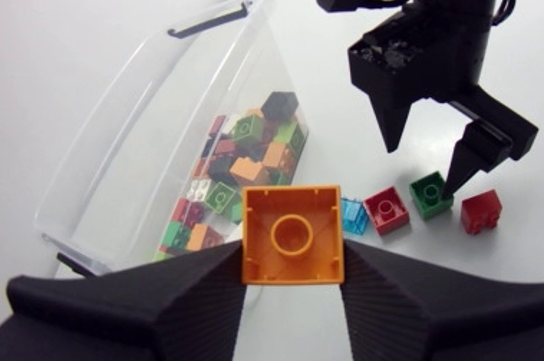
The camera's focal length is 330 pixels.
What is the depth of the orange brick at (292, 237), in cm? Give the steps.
Real size ~ 3.2 cm
Endpoints: (292, 186), (292, 284)
Size in pixels = 284 - 186 = 98 px
Depth = focal length * real size / size in pixels = 330 * 3.2 / 98 = 10.8 cm
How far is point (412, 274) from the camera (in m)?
0.062
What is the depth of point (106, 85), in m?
0.572
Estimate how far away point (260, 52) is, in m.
0.288
